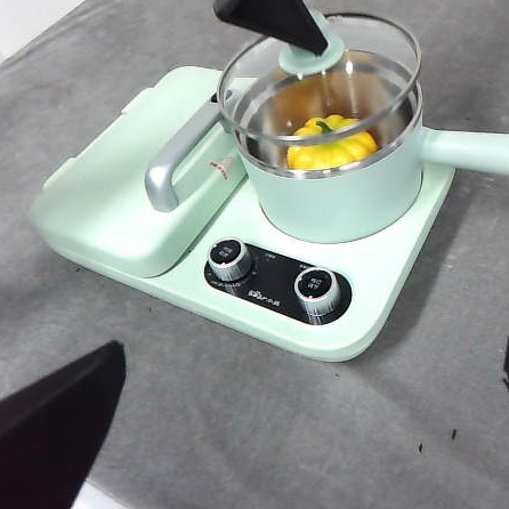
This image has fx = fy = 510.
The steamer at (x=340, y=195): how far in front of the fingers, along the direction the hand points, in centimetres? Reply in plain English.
Ignoring sideways offset, the steamer at (x=340, y=195) is ahead of the fingertips along the gripper's pointing direction by 27.4 centimetres.
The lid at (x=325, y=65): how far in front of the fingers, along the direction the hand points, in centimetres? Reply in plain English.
Ignoring sideways offset, the lid at (x=325, y=65) is ahead of the fingertips along the gripper's pointing direction by 32.0 centimetres.
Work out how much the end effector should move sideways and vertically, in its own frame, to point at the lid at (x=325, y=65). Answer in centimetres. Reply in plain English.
To center the lid at (x=325, y=65) on the tool axis, the gripper moves 0.9 centimetres right and 4.9 centimetres up.
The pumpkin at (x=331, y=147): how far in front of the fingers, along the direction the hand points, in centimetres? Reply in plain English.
Ignoring sideways offset, the pumpkin at (x=331, y=147) is ahead of the fingertips along the gripper's pointing direction by 28.3 centimetres.
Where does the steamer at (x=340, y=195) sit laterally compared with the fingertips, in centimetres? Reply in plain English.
To line the gripper up with the steamer at (x=340, y=195), it needs to move 2.0 centimetres right.
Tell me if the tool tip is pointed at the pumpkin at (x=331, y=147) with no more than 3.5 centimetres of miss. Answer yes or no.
Yes.
